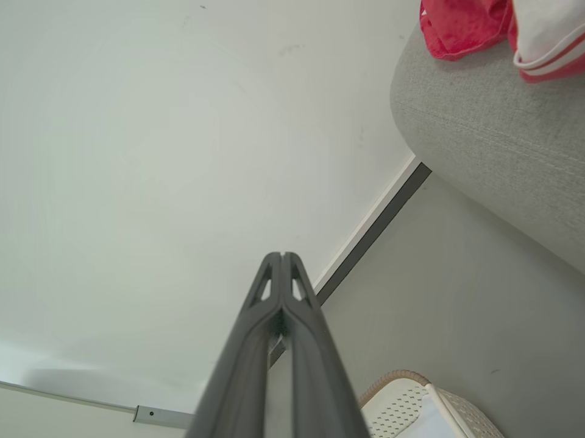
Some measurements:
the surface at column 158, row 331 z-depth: 857 millimeters
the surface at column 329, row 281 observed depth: 843 millimeters
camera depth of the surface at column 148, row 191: 652 millimeters
